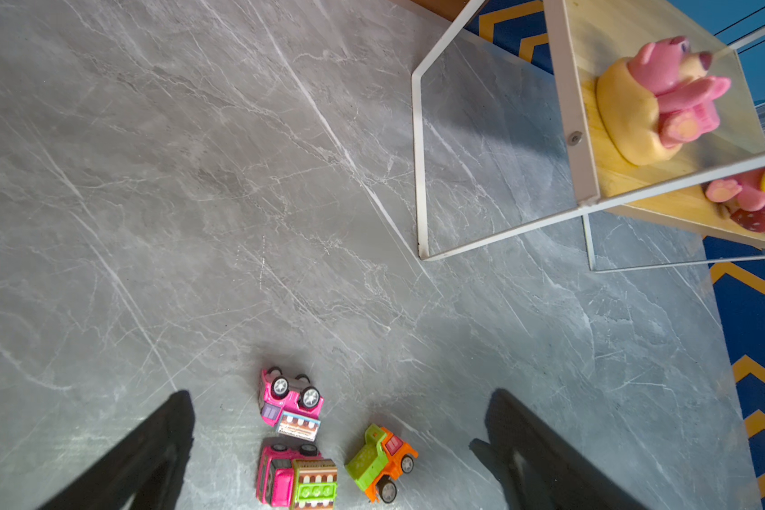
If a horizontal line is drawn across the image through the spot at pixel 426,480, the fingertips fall above it.
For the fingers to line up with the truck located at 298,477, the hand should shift 2.7 cm to the left.
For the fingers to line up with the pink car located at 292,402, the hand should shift 3.3 cm to the left.
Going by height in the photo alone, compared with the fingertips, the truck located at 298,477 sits lower.
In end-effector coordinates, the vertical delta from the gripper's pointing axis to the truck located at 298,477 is 13.1 cm down.
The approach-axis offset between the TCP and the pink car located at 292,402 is 7.8 cm.
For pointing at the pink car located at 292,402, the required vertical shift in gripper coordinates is down.
